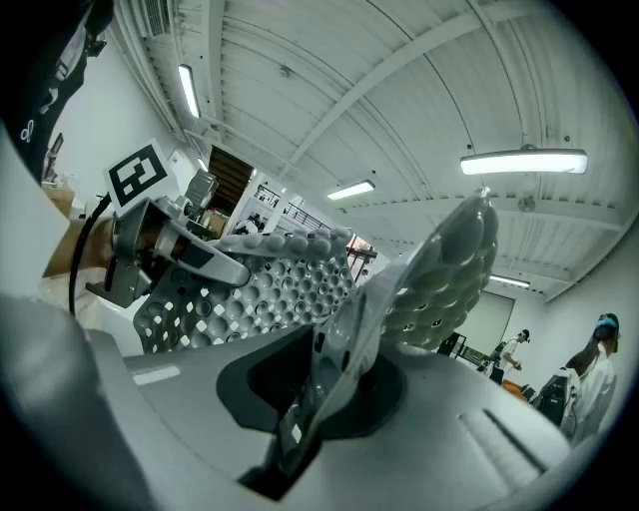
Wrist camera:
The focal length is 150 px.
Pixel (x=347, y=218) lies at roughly 415 cm from the camera.
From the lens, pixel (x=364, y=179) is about 238 cm away.
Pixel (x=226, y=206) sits 386 cm from the camera.
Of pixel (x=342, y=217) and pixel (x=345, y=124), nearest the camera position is pixel (x=345, y=124).
